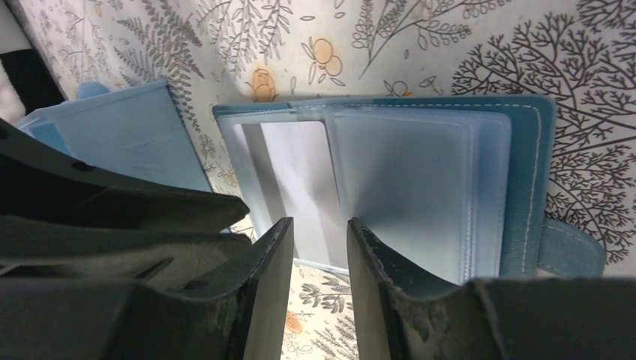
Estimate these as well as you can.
[request] Quick one: depth of point column 106, row 47?
[reply] 25.9 cm
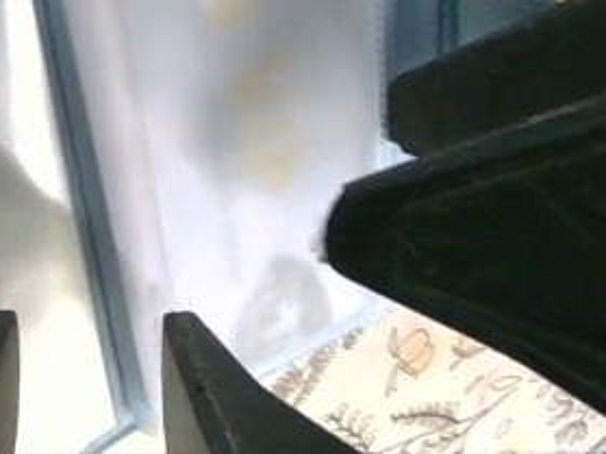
[request] Quick one: depth of point column 331, row 376?
[reply] 22.1 cm
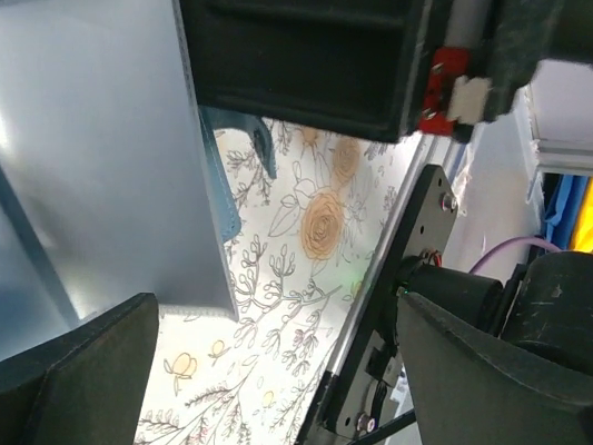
[request] Quick one: depth of point column 107, row 56?
[reply] 11.9 cm
